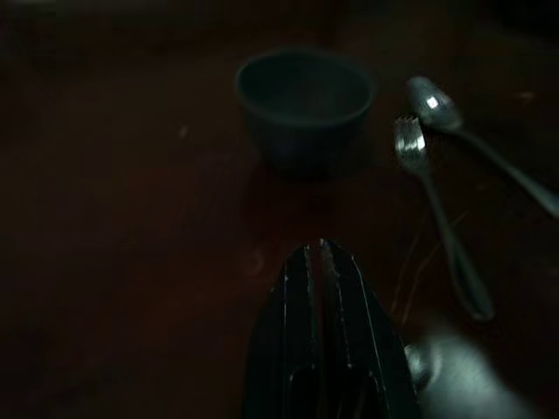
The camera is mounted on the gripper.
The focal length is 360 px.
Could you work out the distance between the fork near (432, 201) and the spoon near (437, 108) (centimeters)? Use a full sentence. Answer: The estimated distance from the spoon near (437, 108) to the fork near (432, 201) is 11.7 centimeters.
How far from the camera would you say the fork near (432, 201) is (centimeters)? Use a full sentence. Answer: The fork near (432, 201) has a depth from the camera of 28.9 centimeters.
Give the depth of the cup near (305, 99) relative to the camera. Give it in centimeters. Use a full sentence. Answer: In this image, the depth of the cup near (305, 99) is roughly 30.5 centimeters.
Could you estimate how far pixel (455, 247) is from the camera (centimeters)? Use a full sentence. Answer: From the viewpoint of this photo, pixel (455, 247) is 26.1 centimeters away.
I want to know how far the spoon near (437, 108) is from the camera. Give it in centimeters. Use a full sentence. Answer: The camera sees the spoon near (437, 108) at a depth of 35.3 centimeters.
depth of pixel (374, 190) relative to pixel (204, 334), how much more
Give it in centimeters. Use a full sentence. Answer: The range offset of pixel (374, 190) beyond pixel (204, 334) is 8.6 centimeters.
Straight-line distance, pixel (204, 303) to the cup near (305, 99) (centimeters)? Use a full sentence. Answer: The real-world distance between pixel (204, 303) and the cup near (305, 99) is approximately 18.6 centimeters.
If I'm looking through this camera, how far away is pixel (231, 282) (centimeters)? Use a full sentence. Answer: Pixel (231, 282) lies at roughly 23.0 centimeters from the camera.
